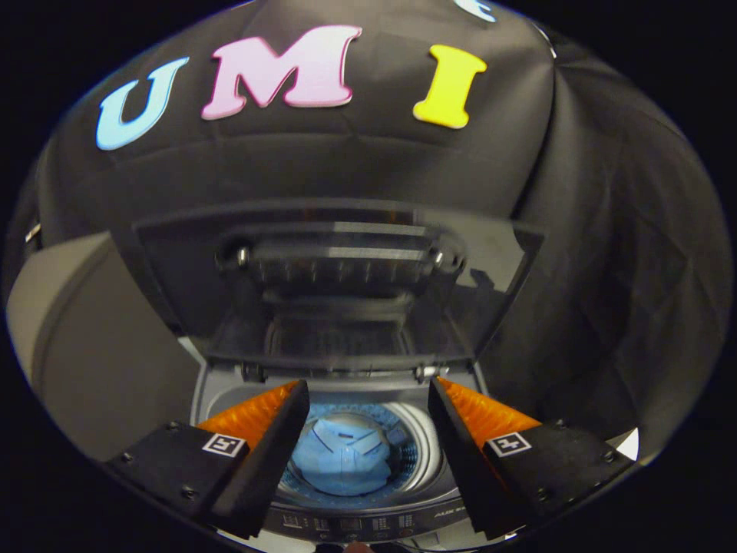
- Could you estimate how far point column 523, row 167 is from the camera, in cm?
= 62.1
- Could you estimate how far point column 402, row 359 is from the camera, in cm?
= 28.7
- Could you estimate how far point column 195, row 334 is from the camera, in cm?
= 23.2
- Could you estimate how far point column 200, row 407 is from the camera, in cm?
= 21.3
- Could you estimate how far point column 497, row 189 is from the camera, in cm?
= 67.8
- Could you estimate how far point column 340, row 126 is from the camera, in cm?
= 49.8
